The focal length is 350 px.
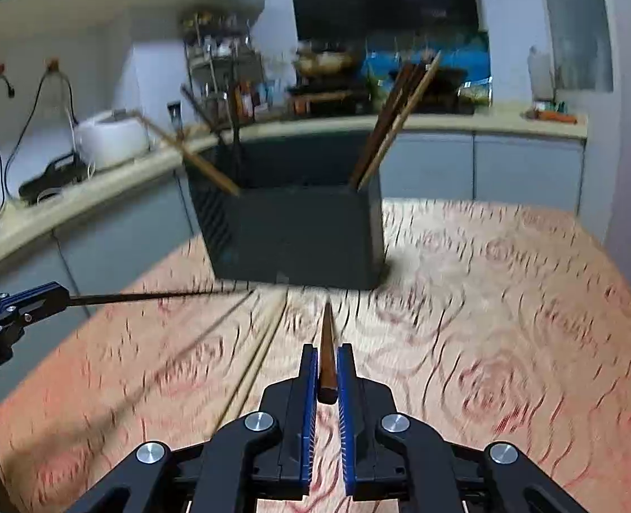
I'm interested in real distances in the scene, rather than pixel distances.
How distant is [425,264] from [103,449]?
1.262ft

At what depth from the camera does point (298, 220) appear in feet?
1.14

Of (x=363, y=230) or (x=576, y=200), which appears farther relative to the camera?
(x=576, y=200)

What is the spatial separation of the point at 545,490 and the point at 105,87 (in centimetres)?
172.9

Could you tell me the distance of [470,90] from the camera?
1.35 meters

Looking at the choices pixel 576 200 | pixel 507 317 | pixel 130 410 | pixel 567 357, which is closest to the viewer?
pixel 567 357

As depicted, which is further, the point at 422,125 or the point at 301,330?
the point at 422,125

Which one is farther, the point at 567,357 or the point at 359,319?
the point at 359,319

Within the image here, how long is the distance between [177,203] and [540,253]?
936 mm

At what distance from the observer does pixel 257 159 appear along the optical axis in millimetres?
378

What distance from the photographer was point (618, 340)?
221 millimetres

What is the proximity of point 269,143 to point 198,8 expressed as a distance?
4.793 ft

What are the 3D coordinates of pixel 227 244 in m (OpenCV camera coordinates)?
(-0.103, -0.014, 0.399)

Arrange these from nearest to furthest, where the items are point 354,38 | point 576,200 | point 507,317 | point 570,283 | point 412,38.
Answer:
point 507,317 → point 570,283 → point 576,200 → point 412,38 → point 354,38

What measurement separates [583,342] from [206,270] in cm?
45.6

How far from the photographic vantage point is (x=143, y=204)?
861 millimetres

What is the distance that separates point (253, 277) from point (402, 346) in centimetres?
20.1

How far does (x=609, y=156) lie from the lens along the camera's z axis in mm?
635

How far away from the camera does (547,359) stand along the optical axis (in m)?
0.23

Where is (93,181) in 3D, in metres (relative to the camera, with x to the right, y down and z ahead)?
(-0.667, -0.230, 0.874)

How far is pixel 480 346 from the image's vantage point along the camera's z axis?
0.862 feet

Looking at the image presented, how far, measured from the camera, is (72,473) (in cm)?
18.1

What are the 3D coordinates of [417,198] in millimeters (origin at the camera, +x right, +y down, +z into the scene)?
(351, -202, 1159)
